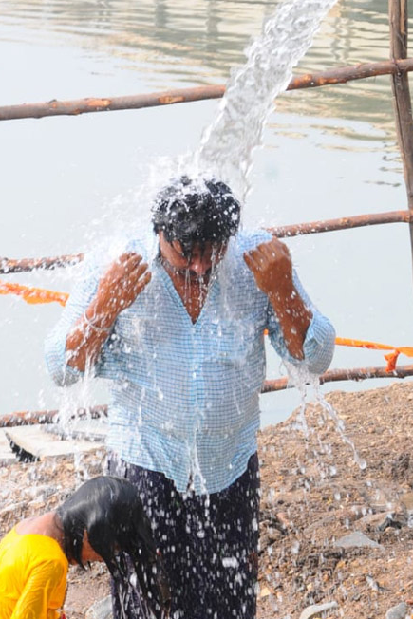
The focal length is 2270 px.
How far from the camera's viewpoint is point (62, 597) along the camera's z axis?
4425 millimetres

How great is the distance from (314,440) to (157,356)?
4465mm

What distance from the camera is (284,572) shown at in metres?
7.26

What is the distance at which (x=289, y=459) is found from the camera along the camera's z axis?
889 centimetres

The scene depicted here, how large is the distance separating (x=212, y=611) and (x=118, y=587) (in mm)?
229

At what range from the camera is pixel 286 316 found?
481cm

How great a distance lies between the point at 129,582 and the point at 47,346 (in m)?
0.54

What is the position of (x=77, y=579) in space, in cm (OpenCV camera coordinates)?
(-42, 88, 740)

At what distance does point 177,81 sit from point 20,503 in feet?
53.1

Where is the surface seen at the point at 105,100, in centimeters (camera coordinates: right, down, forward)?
(-37, -76, 831)

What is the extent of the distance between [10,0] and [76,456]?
28731mm

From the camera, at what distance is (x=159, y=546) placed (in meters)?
4.94

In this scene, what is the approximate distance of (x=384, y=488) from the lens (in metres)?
8.43

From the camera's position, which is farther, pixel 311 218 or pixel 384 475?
pixel 311 218

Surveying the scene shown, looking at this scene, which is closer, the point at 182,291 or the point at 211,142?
the point at 182,291

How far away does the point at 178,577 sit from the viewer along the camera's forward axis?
16.4 feet

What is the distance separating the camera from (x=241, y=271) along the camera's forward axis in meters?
4.81

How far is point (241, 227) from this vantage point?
16.3 ft

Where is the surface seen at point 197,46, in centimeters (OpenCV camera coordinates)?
(-10, -322, 2777)

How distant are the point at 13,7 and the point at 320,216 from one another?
18564 mm

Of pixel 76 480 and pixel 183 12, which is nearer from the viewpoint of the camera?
pixel 76 480

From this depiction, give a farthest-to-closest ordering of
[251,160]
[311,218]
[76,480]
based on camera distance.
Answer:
[311,218], [76,480], [251,160]

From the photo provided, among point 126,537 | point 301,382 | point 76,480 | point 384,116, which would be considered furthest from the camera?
point 384,116
